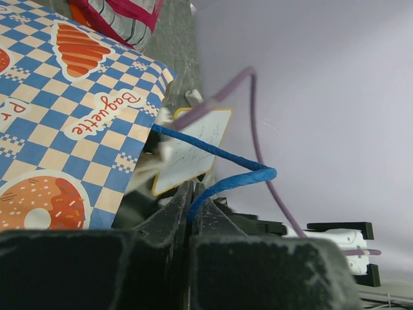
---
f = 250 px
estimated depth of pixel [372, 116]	71 cm
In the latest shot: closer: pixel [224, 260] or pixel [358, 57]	Pixel [224, 260]
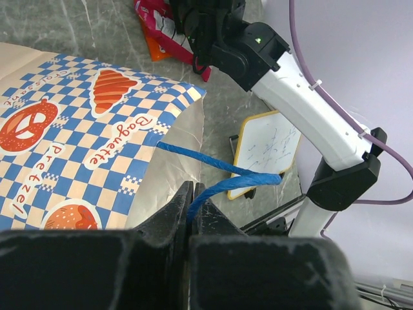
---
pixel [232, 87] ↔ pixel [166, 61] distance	21 cm
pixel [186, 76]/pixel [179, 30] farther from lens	Pixel [186, 76]
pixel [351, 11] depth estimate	71 cm
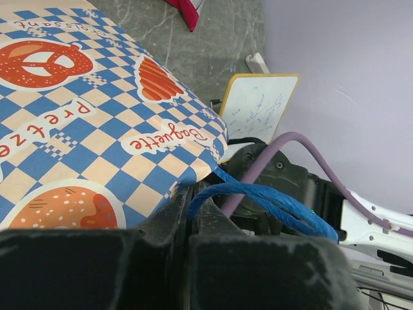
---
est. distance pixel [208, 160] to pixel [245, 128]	43 cm
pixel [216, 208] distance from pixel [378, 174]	75 cm
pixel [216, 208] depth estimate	10 cm
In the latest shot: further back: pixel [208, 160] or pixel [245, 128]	Pixel [245, 128]
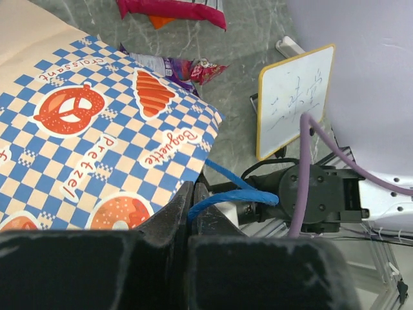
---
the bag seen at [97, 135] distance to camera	20 cm
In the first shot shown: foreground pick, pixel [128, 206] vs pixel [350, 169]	Pixel [128, 206]
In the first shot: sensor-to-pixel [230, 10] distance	88 cm
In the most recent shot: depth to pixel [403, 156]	72 cm
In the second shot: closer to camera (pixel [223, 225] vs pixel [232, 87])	Pixel [223, 225]
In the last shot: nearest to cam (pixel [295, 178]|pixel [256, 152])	Pixel [295, 178]
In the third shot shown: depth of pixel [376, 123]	67 cm
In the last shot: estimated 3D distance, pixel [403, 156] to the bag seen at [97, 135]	83 cm
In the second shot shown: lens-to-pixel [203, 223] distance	9 cm
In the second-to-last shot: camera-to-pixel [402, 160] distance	65 cm
